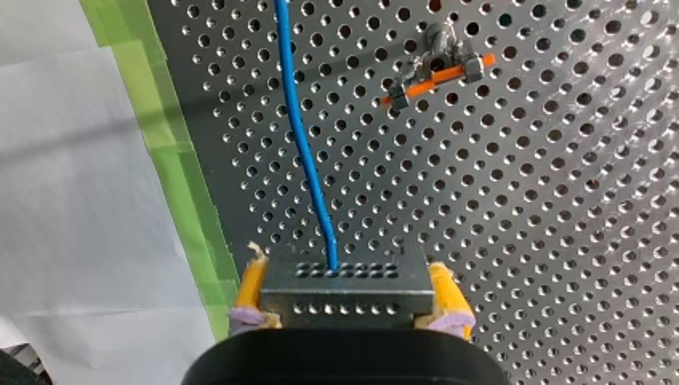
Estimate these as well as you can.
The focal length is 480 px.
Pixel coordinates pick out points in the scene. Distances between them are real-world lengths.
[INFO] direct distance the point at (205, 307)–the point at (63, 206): 6.3 inches.
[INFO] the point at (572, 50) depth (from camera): 11.9 inches.
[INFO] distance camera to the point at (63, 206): 17.6 inches.
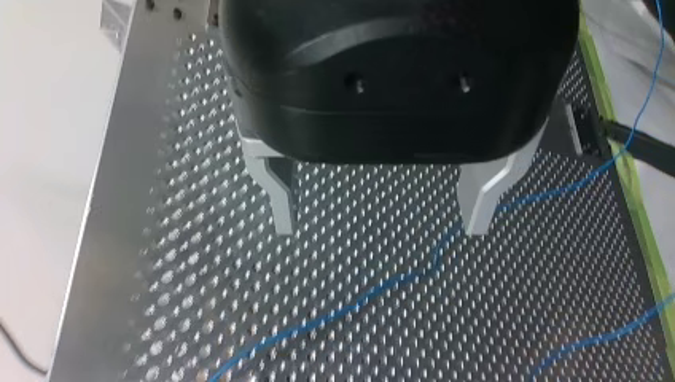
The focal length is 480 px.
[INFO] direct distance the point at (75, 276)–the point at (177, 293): 3.2 inches.
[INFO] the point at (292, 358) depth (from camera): 17.9 inches.
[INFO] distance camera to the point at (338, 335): 19.1 inches.
